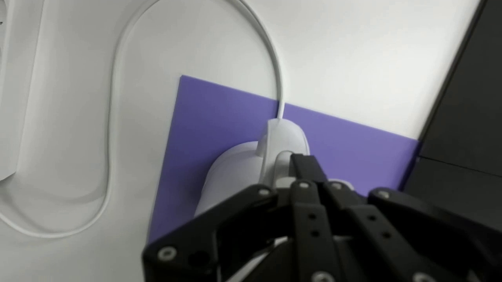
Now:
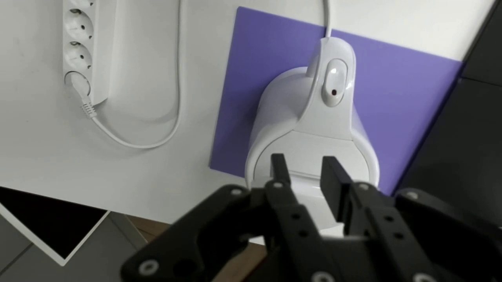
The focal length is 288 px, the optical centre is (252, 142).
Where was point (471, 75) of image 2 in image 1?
[430, 154]
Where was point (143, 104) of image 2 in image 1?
[63, 180]
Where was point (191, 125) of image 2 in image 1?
[123, 205]
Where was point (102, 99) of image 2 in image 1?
[7, 174]
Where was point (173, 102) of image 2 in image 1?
[101, 178]
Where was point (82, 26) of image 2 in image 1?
out of view
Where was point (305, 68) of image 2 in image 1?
[255, 144]
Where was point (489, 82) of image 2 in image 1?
[445, 161]
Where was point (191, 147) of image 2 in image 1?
[123, 231]
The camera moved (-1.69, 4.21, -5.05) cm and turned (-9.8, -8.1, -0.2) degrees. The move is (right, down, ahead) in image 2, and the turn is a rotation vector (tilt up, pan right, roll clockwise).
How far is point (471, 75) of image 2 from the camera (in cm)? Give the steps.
Same point in image 1: (430, 154)
Lens distortion: small
Corrected for the turn = (430, 154) rotated by (9.8, 8.1, 0.2) degrees = (494, 104)
Disparity in y = 104 − 75 = 29 px
Pixels from centre = 104 − 142 = -38 px
Depth = (focal length × move down − pixels from centre × move ahead) / disparity = (288 × 4.21 − (-38) × (-5.05)) / 29 = (1212.48 − 191.9) / 29 = 1020.58 / 29 = 35.2 cm
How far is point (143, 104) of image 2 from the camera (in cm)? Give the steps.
Same point in image 1: (63, 180)
Lens distortion: small
Corrected for the turn = (63, 180) rotated by (9.8, 8.1, 0.2) degrees = (118, 129)
Disparity in x = 118 − 143 = -25 px
Pixels from centre = 118 − 252 = -134 px
Depth = (focal length × move right − pixels from centre × move ahead) / disparity = (288 × (-1.69) − (-134) × (-5.05)) / (-25) = (-486.72 − 676.7) / (-25) = -1163.42 / (-25) = 46.5 cm
